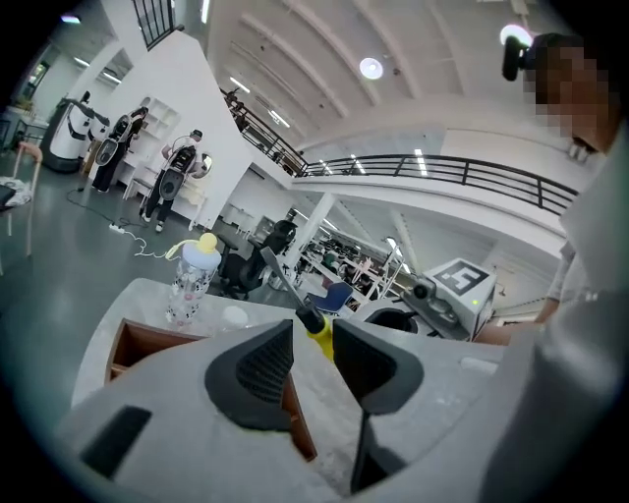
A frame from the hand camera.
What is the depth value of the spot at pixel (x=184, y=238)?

2.1 metres

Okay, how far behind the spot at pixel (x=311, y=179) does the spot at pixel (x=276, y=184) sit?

0.9 metres

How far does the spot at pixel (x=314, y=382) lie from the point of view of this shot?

0.4 metres

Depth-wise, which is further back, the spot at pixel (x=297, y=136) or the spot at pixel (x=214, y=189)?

the spot at pixel (x=297, y=136)

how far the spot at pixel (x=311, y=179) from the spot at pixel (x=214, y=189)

2.7 metres

